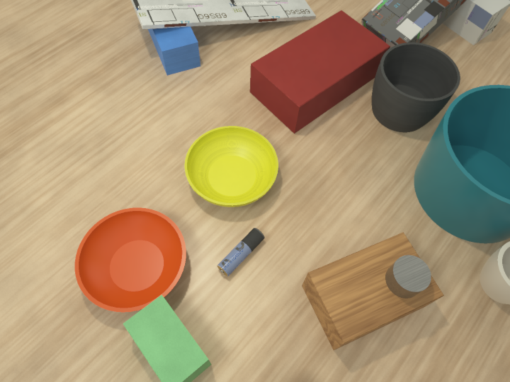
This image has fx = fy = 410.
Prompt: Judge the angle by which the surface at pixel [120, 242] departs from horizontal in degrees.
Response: 36

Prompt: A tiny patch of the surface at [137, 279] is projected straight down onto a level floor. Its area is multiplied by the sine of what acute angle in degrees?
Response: 90

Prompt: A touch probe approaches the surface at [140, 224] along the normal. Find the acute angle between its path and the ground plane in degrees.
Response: 45

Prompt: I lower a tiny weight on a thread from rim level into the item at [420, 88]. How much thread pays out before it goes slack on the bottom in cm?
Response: 5.4

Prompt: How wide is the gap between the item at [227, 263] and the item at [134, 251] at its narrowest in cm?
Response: 3.0

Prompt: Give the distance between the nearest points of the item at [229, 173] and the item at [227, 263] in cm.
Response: 2.3

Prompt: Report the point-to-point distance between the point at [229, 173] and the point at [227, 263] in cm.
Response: 10.0

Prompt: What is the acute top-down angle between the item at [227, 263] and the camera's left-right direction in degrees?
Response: 48

